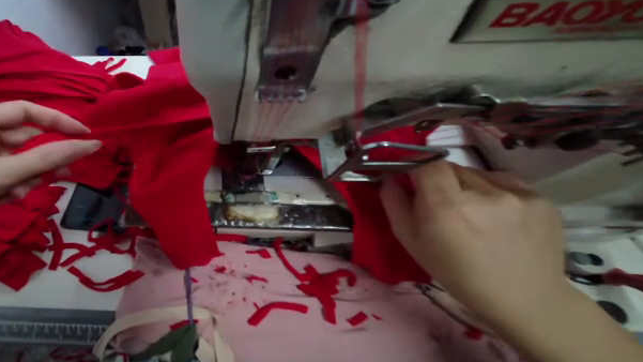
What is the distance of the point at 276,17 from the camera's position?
0.10m

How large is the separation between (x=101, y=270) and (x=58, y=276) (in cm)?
4.3

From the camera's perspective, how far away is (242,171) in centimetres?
28.0

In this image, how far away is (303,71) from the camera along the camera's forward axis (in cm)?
12.6

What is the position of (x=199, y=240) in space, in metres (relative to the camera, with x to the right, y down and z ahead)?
(-0.088, 0.061, 0.242)

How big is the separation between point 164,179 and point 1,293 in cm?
22.8

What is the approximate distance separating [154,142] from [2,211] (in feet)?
0.57

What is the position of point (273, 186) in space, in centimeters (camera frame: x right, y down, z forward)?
(-3.8, 0.6, 27.8)

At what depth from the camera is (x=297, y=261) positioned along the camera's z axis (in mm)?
332

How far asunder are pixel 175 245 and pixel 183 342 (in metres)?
0.12

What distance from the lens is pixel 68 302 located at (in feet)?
0.84

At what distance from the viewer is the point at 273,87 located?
0.13 meters

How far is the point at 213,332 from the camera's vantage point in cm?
28.0

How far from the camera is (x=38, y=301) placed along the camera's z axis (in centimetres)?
24.6

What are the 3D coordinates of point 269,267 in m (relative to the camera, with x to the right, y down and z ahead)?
(-0.047, 0.108, 0.323)

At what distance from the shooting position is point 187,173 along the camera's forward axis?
0.24m
